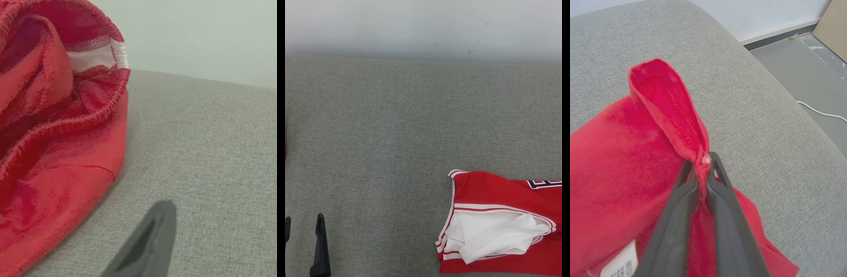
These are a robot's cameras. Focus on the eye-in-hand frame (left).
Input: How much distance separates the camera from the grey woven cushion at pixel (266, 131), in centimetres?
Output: About 33.8 centimetres from the camera.
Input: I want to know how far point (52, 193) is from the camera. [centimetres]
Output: Looks like 25.8 centimetres.
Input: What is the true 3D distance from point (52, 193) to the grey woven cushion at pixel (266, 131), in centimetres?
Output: Approximately 17.4 centimetres.
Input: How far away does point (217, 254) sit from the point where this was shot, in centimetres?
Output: Depth: 22.1 centimetres.
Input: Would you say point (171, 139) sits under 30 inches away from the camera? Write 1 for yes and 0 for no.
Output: 1
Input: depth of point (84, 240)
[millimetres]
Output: Looks like 241 millimetres.
